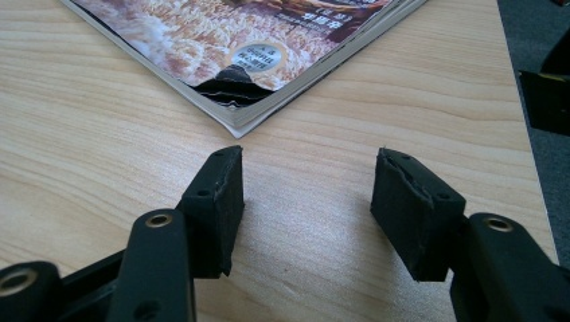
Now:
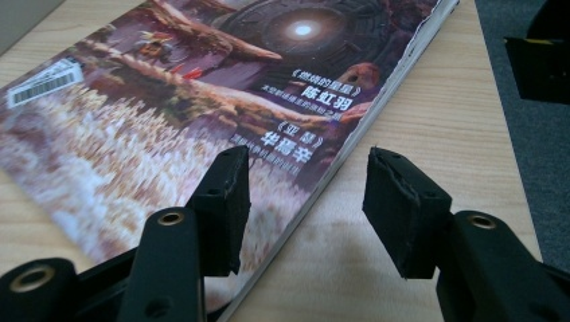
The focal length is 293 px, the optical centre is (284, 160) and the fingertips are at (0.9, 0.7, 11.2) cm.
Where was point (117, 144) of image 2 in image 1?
[182, 11]
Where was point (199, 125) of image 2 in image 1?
[250, 6]
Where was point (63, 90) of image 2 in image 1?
out of view
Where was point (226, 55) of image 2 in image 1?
out of view
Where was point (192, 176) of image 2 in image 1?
[243, 31]
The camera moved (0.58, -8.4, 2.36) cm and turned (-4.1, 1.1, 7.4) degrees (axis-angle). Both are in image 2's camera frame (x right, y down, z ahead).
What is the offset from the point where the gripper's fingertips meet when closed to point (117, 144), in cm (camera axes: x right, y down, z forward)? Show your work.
Same point in image 1: (182, 11)
Lens distortion: small
Corrected for the turn = (182, 11) rotated by (4.1, -1.1, -7.4) degrees = (151, -2)
Disparity in y = -2 − 144 = -146 px
Pixels from centre = -2 − 160 = -162 px
Depth = (focal length × move down − pixels from centre × move ahead) / disparity = (293 × (-8.4) − (-162) × 2.36) / (-146) = (-2461.2 − (-382.32)) / (-146) = -2078.88 / (-146) = 14.2 cm
Right of the camera = (x − centre x) × depth / focal length = (117 − 284) × 14.2 / 293 = -8.1 cm
Down from the camera = (y − centre y) × depth / focal length = (144 − 160) × 14.2 / 293 = -0.8 cm
Offset = (right, down, depth) − fingertips = (-8.1, -0.8, 14.2) − (0.9, 0.7, 11.2) = (-9.0, -1.5, 3.0) cm
Between the fingers? no
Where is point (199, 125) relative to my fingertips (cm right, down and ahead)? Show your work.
Same point in image 1: (250, 6)
Lens distortion: small
Corrected for the turn = (250, 6) rotated by (4.1, -1.1, -7.4) degrees = (221, -16)
Disparity in y = -16 − 125 = -141 px
Pixels from centre = -16 − 160 = -176 px
Depth = (focal length × move down − pixels from centre × move ahead) / disparity = (293 × (-8.4) − (-176) × 2.36) / (-141) = (-2461.2 − (-415.36)) / (-141) = -2045.84 / (-141) = 14.5 cm
Right of the camera = (x − centre x) × depth / focal length = (199 − 284) × 14.5 / 293 = -4.2 cm
Down from the camera = (y − centre y) × depth / focal length = (125 − 160) × 14.5 / 293 = -1.7 cm
Offset = (right, down, depth) − fingertips = (-4.2, -1.7, 14.5) − (0.9, 0.7, 11.2) = (-5.1, -2.4, 3.3) cm
Between the fingers? no
